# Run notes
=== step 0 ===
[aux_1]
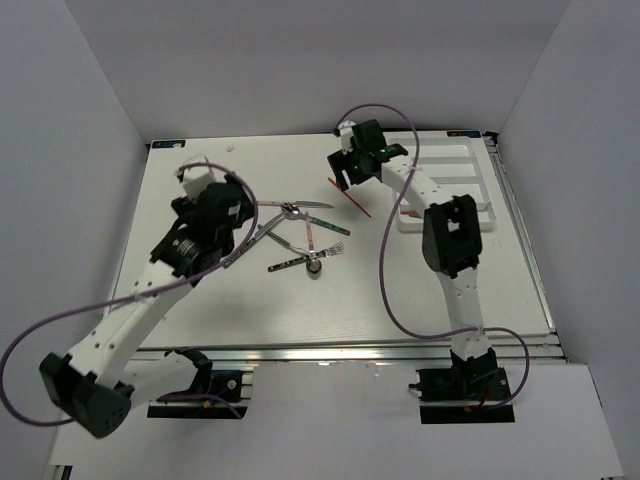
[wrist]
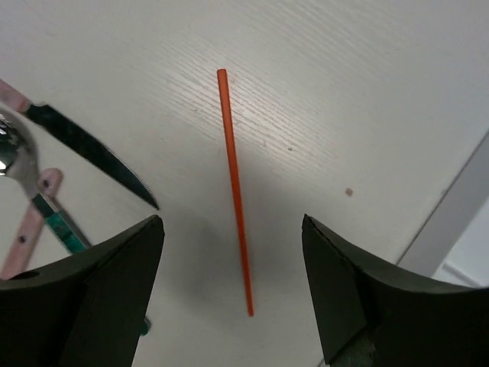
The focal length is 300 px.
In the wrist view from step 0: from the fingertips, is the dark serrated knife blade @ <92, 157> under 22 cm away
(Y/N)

Y

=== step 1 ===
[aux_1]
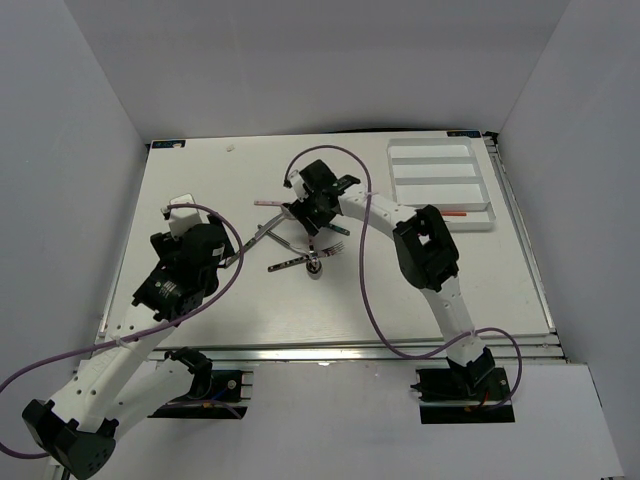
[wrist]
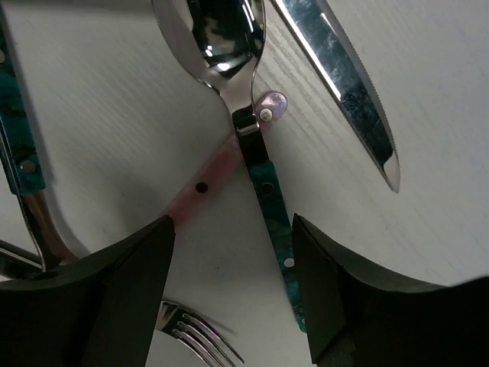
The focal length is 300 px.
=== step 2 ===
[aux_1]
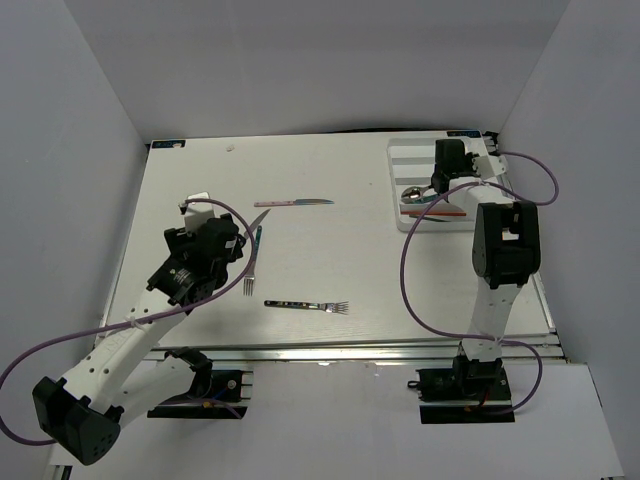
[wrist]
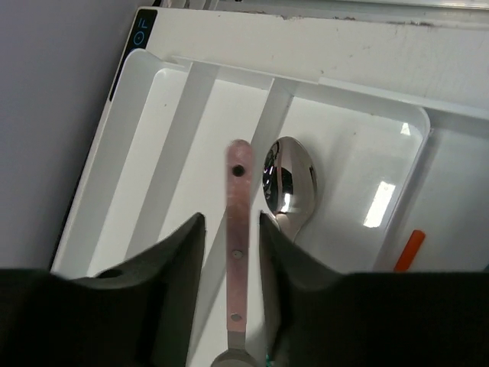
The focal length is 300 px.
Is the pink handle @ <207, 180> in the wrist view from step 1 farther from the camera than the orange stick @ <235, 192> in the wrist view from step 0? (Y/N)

N

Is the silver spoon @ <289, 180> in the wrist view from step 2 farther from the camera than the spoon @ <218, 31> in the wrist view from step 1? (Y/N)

Y

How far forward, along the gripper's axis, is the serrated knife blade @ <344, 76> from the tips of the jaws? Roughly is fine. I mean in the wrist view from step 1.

5 cm

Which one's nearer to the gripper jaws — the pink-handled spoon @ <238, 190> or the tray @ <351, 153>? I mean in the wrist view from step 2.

the pink-handled spoon

